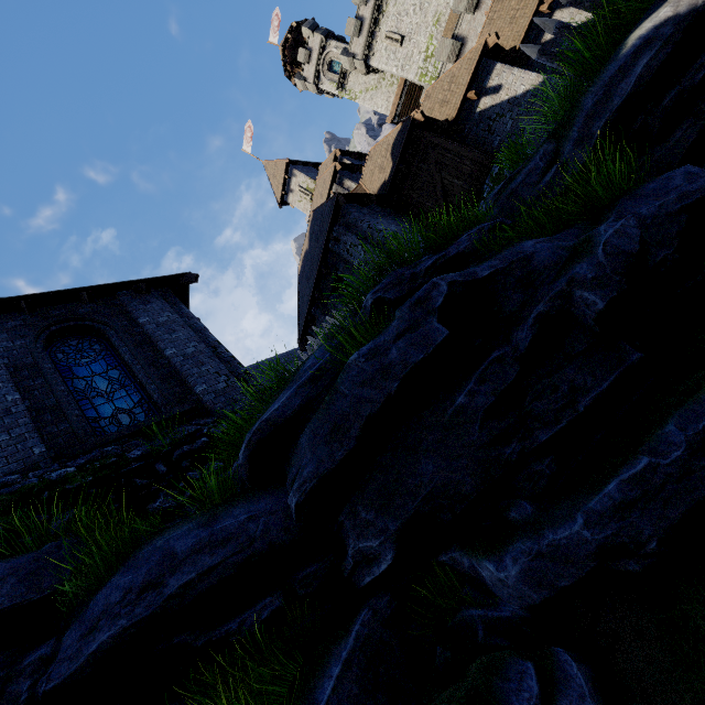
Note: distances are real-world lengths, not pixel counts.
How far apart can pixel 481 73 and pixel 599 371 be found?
15878 mm

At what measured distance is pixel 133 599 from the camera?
366 cm

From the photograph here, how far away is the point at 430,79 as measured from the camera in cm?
3441

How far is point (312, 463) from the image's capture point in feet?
12.3

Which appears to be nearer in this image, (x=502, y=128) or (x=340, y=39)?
(x=502, y=128)

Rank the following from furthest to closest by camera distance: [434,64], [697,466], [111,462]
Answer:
[434,64] → [111,462] → [697,466]

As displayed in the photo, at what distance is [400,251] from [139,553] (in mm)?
5016

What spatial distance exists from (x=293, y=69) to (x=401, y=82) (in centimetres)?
1919

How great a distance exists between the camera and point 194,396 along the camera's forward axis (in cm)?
845

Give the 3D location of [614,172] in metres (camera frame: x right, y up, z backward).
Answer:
(3.41, 2.35, -4.59)

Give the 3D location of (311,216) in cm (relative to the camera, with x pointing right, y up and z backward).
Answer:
(-195, 641, -1661)

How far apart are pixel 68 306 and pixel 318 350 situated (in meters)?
8.52

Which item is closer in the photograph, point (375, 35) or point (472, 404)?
point (472, 404)

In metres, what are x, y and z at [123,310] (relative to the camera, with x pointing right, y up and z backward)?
(-6.49, 1.21, -10.02)

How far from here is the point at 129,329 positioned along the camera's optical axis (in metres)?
9.48

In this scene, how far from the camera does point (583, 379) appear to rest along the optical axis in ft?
12.1

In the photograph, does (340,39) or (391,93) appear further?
(340,39)

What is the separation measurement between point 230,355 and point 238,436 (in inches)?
187

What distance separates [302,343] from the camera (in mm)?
16781

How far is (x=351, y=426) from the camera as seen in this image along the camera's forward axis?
3607 mm

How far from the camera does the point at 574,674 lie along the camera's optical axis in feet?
8.94

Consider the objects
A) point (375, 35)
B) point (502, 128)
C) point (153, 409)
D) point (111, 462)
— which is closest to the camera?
point (111, 462)

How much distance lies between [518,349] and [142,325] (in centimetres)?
947
